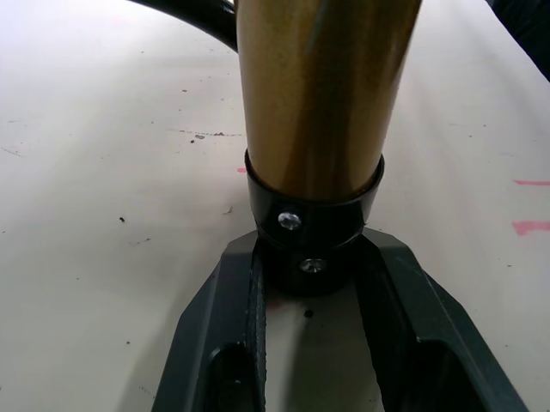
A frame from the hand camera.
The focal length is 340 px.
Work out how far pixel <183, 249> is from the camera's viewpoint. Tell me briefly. The camera sees pixel <183, 249> at a depth of 10.3 cm.
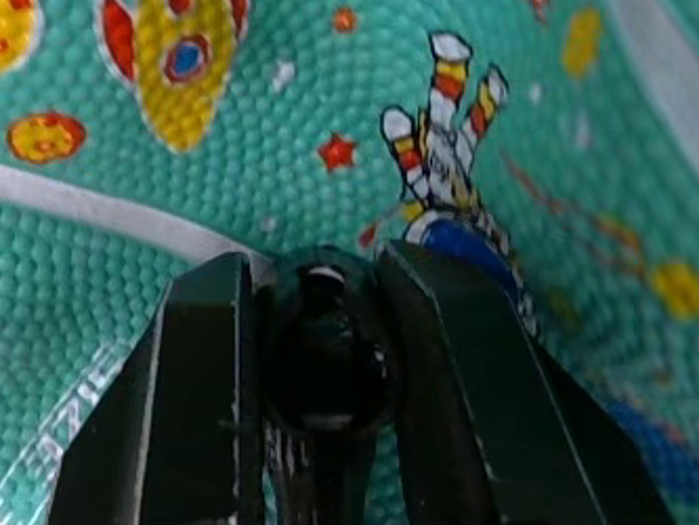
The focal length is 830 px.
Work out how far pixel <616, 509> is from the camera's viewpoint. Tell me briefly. The camera sees pixel <616, 509> at a depth of 6.5 cm.
